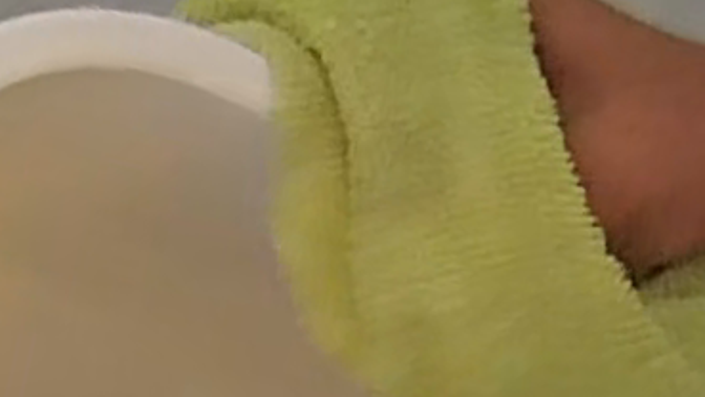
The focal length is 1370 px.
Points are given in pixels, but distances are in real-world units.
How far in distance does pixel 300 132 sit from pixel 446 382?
0.056 meters

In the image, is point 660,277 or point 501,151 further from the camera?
point 660,277

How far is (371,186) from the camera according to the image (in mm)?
248

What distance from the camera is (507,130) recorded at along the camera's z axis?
24.0cm

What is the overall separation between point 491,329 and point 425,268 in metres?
0.017

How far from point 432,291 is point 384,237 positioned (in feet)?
0.043

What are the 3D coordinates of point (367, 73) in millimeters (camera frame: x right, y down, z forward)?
(3, -23, 247)

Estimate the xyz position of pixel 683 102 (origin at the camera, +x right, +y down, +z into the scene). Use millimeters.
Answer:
(66, -19, 273)

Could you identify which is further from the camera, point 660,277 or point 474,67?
point 660,277

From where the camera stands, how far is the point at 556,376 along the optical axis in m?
0.252

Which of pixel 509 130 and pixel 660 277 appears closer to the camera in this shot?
pixel 509 130

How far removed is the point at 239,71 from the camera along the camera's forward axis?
0.248 metres

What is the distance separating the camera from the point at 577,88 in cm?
26.1

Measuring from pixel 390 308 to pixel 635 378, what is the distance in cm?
4.6

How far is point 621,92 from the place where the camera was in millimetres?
267

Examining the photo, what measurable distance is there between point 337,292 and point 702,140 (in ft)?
0.255

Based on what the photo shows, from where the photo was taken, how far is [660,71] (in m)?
0.277

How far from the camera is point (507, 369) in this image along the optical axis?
0.255 m

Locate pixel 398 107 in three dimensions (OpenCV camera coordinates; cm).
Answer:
(0.8, -1.6, 24.6)

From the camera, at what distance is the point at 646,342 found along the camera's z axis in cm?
24.2
